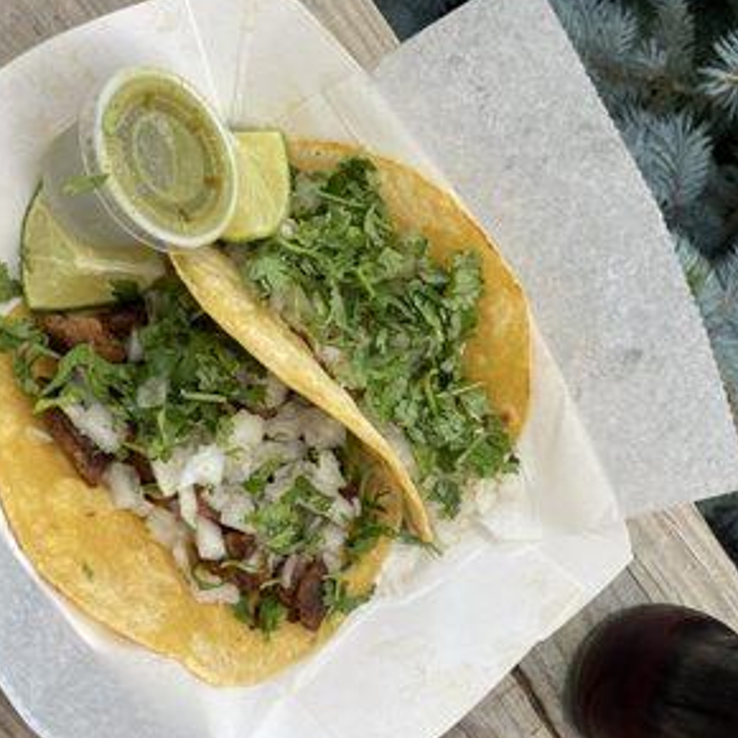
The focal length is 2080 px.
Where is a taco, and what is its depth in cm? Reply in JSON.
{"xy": [179, 482], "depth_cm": 63.1}
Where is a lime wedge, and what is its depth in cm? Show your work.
Pixel: (77, 265)
Opposite edges: (24, 253), (153, 281)
Apparent size = √((153 − 24)² + (281 − 253)²) = 132 px
Real size ≈ 3.9 cm
Depth = focal length × real size / apparent size = 2080 × 3.9 / 132 = 61.5 cm
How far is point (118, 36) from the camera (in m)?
0.594
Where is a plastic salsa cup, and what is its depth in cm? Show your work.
Pixel: (143, 166)
Opposite edges: (41, 176), (232, 156)
Apparent size = √((232 − 41)² + (176 − 156)²) = 192 px
Real size ≈ 5.4 cm
Depth = focal length × real size / apparent size = 2080 × 5.4 / 192 = 58.5 cm
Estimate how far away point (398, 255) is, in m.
0.638
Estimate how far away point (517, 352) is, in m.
0.634
